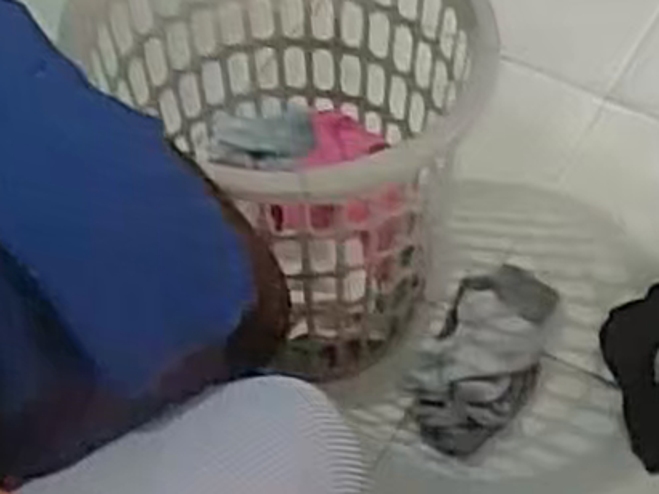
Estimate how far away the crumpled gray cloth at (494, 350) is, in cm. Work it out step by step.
Edges: (528, 271), (437, 453)
Physical span ≈ 21.4 cm
Apparent span = sqrt((528 - 437)^2 + (453 - 271)^2) = 203 px
Focal length ≈ 1250 px
Depth = focal length * physical span / apparent span = 1250 * 21.4 / 203 = 131.8 cm
